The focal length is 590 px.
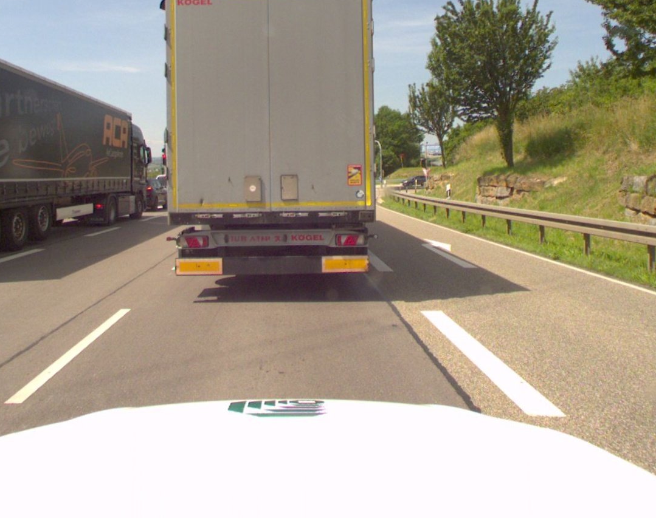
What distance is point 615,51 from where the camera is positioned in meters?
11.9

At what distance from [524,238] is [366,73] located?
8.75 metres

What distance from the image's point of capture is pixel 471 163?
32.0 m

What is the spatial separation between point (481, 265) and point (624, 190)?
7.16 m

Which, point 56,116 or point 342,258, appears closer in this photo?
point 342,258

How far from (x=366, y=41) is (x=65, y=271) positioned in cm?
615

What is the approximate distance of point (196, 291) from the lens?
25.7 ft

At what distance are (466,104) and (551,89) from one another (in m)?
10.1

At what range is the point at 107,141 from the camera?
1802cm

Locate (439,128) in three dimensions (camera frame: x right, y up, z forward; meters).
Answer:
(6.55, 7.84, 35.51)

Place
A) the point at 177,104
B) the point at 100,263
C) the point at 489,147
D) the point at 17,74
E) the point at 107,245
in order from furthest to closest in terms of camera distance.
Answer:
the point at 489,147 → the point at 107,245 → the point at 17,74 → the point at 100,263 → the point at 177,104

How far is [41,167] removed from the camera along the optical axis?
1307cm

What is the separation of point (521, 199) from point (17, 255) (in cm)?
1665

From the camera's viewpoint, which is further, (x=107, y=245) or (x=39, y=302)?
(x=107, y=245)

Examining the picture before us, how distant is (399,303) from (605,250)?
23.3ft

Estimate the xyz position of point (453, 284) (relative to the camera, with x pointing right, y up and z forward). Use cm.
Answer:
(173, -32, 874)

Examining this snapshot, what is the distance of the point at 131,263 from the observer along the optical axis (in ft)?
34.7

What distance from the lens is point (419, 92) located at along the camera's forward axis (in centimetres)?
3452

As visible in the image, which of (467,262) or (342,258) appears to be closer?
(342,258)

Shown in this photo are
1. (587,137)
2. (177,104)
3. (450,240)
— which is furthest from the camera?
(587,137)

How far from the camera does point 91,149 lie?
16.4 m

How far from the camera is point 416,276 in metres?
9.49

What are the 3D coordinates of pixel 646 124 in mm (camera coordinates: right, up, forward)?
(9417, 4056, 18346)
